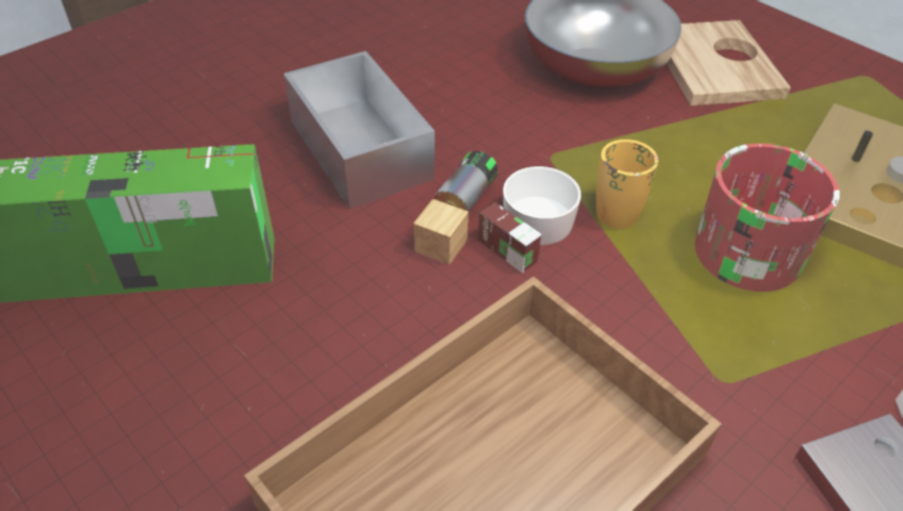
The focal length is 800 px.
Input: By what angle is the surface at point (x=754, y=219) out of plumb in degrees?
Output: 0
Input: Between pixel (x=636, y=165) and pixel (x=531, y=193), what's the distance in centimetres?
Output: 9.3
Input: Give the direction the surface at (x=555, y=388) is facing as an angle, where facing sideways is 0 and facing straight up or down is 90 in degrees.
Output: 90
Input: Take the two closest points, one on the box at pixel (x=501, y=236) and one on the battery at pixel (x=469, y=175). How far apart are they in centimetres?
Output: 1.8
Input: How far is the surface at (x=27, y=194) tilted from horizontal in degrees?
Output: 0
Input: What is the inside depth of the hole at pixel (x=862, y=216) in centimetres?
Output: 0.8
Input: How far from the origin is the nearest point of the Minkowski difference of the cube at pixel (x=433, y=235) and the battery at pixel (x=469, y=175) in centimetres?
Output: 1.3
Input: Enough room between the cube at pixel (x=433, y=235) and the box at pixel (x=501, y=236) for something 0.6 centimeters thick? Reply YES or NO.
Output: YES.
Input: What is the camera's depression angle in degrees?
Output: 46
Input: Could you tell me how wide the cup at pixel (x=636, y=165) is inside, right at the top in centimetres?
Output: 4.1
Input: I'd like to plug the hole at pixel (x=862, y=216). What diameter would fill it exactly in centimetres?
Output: 2.1
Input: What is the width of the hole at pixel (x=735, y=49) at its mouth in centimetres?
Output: 4.7
